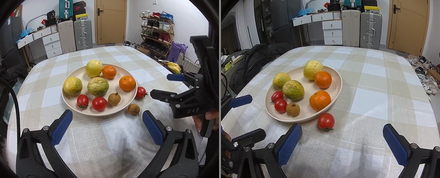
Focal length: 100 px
**Question:** Could you check which is nearer to the camera, the cream plate at pixel column 336, row 80 or the brown longan at pixel column 292, row 109?
**Answer:** the brown longan

**Question:** Between the spot at column 272, row 61 and the spot at column 298, row 66, which is nearer the lens?
**Answer:** the spot at column 298, row 66

**Question:** Compare the spot at column 263, row 141 with the spot at column 414, row 106: which one is closer to the camera?
**Answer:** the spot at column 263, row 141

**Question:** What's the camera depth reading for the spot at column 410, row 107?
**Answer:** about 19.8cm

